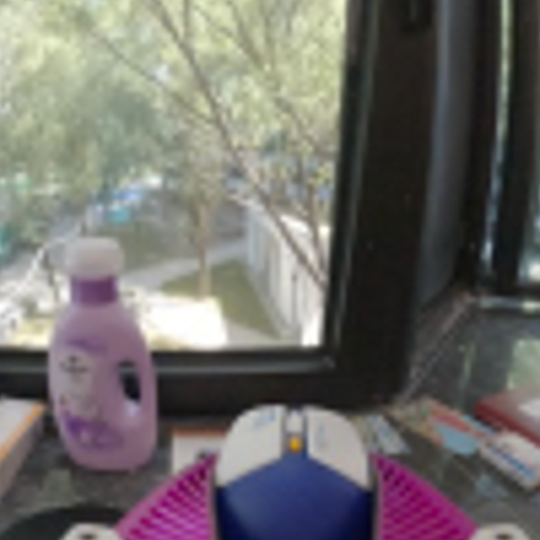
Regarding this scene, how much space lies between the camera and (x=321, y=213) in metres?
0.661

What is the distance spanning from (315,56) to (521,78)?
0.871 m

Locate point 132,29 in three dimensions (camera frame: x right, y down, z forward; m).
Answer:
(-0.180, -0.310, 0.535)

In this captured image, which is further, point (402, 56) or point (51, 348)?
point (402, 56)

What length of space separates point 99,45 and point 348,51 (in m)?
0.326

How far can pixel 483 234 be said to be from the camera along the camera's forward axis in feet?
4.104

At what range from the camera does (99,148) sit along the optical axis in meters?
0.574

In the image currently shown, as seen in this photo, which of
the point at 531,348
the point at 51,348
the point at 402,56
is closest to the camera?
the point at 51,348

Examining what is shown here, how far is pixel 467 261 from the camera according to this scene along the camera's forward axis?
1271 millimetres

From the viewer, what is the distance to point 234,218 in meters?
0.637

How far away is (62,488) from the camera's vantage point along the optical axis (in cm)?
46.5

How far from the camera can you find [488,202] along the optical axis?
4.047ft

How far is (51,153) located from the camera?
56.2 cm

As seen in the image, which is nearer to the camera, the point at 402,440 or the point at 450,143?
the point at 402,440

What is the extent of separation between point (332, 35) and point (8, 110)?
0.445m

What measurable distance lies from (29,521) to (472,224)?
4.107ft

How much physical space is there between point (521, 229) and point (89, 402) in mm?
1196

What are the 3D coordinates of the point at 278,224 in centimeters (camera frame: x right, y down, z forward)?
(1.1, -6.4, 65.1)

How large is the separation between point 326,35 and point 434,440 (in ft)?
1.912

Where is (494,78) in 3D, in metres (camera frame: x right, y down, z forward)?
(0.621, -0.545, 1.142)

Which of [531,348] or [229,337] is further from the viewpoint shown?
[531,348]

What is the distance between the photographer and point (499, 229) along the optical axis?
4.084 feet

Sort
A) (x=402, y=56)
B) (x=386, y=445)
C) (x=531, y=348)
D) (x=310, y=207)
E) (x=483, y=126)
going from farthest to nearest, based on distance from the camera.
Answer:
(x=483, y=126)
(x=531, y=348)
(x=310, y=207)
(x=386, y=445)
(x=402, y=56)
